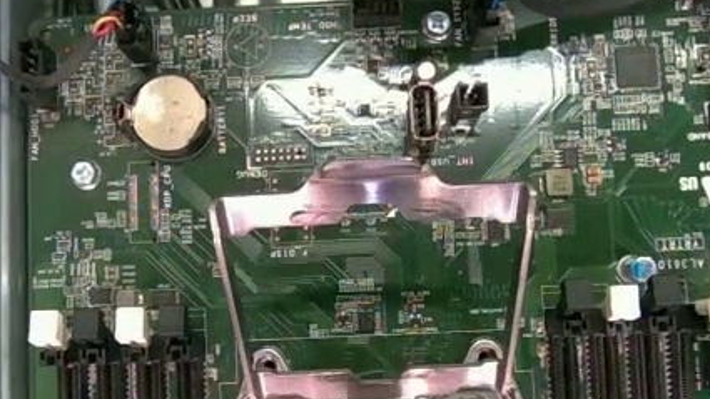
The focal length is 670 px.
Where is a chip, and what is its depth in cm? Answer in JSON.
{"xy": [635, 60], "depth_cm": 17.3}
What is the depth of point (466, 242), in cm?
17.1
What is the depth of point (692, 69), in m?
0.17
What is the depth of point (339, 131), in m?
0.17
